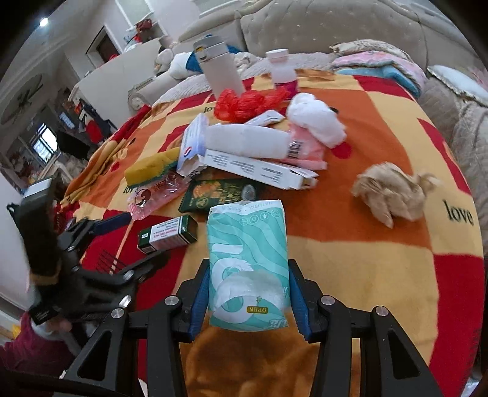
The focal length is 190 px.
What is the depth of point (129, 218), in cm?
22.3
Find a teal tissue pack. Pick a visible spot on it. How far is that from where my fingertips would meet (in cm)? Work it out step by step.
Where the fingertips would meet: at (247, 269), depth ≈ 12.9 cm
Teal tissue pack: at (247, 244), depth ≈ 11.2 cm
Forward = object depth - fingertip depth = 11.2 - 12.9 = -1.7 cm
Right of the fingertips ≈ 0.0 cm
Down from the fingertips ≈ -2.0 cm
Total distance = √(forward² + right² + down²) = √((-1.7)² + 0.0² + (-2.0)²) = 2.6 cm
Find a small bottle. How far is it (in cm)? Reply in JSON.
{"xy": [282, 67], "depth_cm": 25.2}
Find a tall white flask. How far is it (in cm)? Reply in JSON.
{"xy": [220, 73], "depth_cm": 27.8}
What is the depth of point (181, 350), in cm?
13.4
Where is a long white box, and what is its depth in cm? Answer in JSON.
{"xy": [259, 171], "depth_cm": 17.4}
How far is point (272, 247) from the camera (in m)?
0.109
